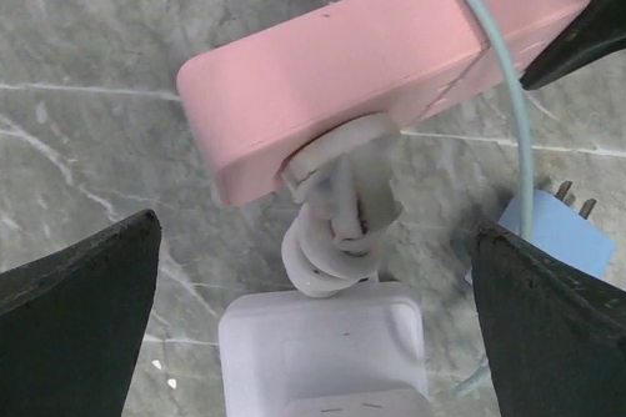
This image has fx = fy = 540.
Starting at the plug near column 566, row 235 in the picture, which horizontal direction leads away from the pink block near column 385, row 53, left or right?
right
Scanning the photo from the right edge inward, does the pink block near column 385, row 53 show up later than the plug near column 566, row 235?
yes
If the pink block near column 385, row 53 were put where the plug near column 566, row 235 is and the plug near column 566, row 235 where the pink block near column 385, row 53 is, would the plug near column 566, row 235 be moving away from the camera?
no
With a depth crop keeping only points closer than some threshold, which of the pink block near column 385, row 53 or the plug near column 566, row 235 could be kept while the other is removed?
the pink block
